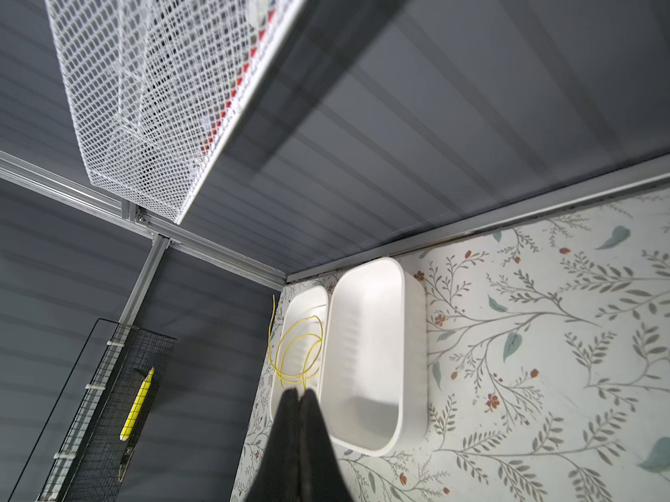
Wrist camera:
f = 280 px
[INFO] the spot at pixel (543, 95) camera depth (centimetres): 28
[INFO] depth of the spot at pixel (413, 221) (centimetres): 50
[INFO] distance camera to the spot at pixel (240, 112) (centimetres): 17
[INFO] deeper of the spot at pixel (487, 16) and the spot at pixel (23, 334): spot at pixel (23, 334)
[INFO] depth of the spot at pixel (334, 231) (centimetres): 59
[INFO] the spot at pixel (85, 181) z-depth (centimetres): 59
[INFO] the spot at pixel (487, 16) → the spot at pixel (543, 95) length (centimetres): 10
